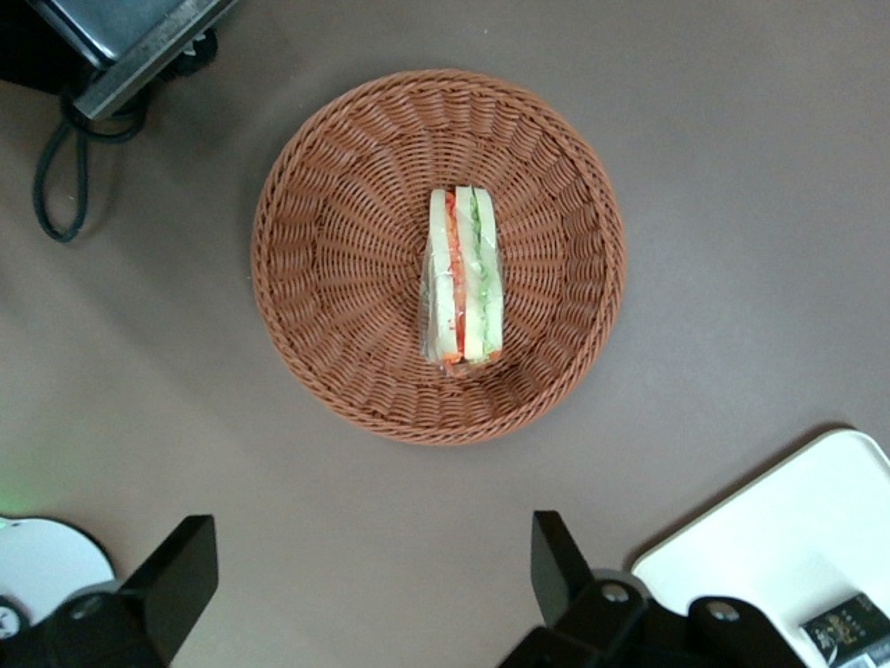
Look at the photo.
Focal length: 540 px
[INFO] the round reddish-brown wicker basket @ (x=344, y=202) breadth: 29.0 cm.
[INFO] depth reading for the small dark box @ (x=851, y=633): 51.5 cm.
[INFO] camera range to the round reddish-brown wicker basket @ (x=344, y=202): 45.6 cm.
